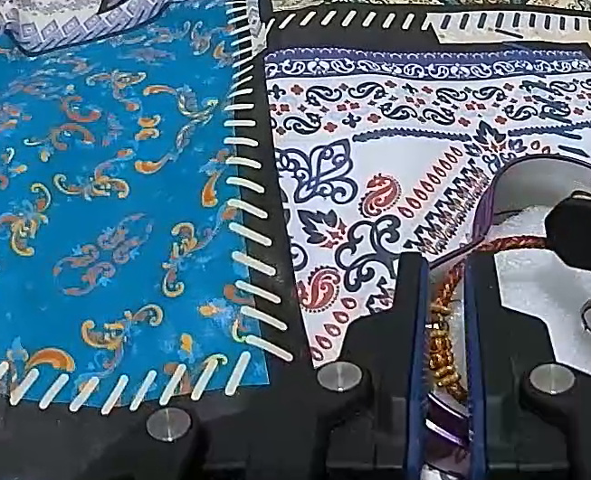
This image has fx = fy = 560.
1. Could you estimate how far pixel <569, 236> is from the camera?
12.6 centimetres
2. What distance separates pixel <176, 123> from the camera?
23.7 centimetres
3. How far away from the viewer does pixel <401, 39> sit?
24.8 centimetres
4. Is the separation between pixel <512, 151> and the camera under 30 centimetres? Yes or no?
yes
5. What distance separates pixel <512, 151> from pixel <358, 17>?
10.2 centimetres
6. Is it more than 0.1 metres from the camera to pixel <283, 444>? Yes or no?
no
